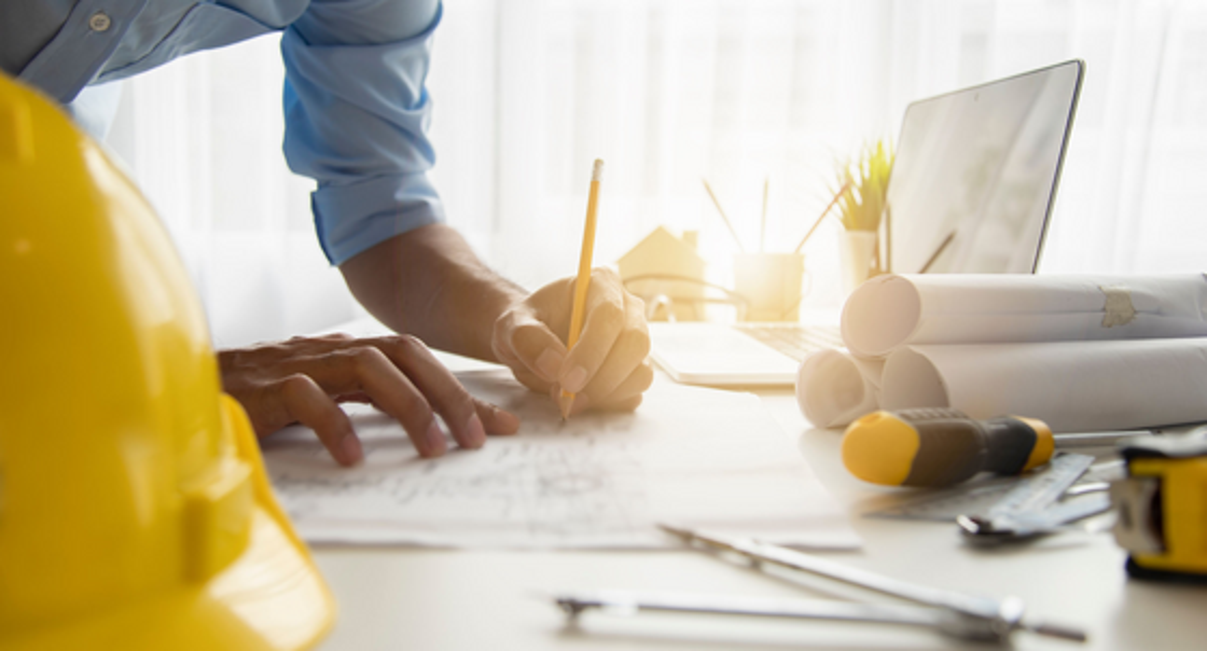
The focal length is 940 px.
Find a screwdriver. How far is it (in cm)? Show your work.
Pixel: (949, 447)
Edges: (843, 451), (1149, 432)
Span in pixels = √((1149 − 843)² + (451 − 432)²) = 307 px
True span ≈ 14.2 cm
Distance from the camera = focal length × true span ÷ span in pixels = 940 × 14.2 ÷ 307 = 43.5 cm
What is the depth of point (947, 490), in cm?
44.4
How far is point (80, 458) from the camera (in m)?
0.301
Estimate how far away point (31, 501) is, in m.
0.296
